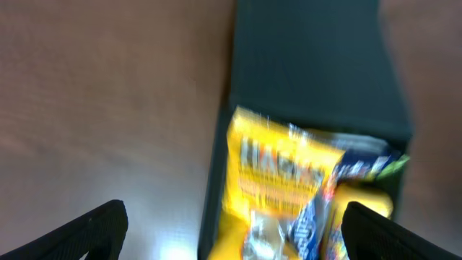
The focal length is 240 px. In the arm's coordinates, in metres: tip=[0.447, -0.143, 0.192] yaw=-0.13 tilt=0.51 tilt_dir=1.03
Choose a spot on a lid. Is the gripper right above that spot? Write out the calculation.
Lid: at (297, 37)
Where the gripper would land: (196, 158)
Gap right in the image ≈ 0.124 m
Gap up in the image ≈ 0.156 m
Image right, in the arm's axes = (cos(yaw), sin(yaw)) = (cos(-0.13), sin(-0.13)) = (0.992, -0.130)
Image up, in the arm's axes = (-sin(yaw), cos(yaw)) = (0.130, 0.992)
Move = gap right * image right + gap up * image up = 0.124 * (0.992, -0.130) + 0.156 * (0.130, 0.992) = (0.143, 0.139) m
New position = tip + move = (0.447, -0.143) + (0.143, 0.139) = (0.590, -0.004) m
Distance to move = sqrt(0.143^2 + 0.139^2) = 0.199 m
Lined up (within 0.02 m)? 0.199 >= 0.02, so no
